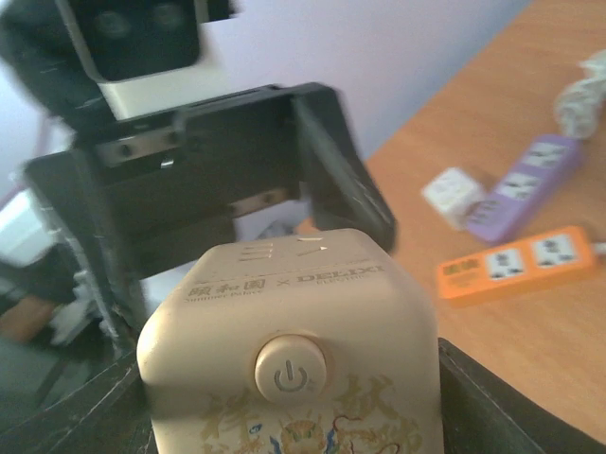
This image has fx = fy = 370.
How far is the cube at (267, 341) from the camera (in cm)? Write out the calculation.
Actual span ≈ 5.4 cm
Endpoints: (138, 341), (435, 341)
Apparent span = 435 − 138 = 297 px
Depth = focal length × actual span / apparent span = 370 × 5.4 / 297 = 6.7 cm
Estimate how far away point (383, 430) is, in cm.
6.8
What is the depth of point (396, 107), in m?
0.749
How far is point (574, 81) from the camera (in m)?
0.513
